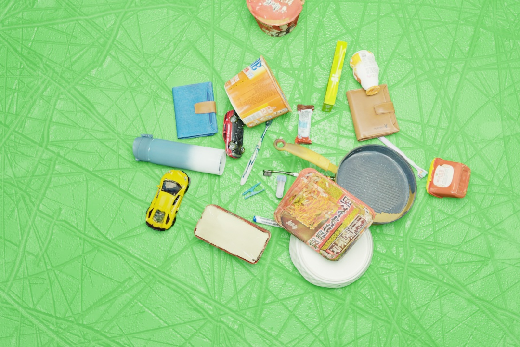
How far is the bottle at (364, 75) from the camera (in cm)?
108.1
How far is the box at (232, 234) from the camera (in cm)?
104.8
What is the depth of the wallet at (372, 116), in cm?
109.1
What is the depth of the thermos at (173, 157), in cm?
107.0
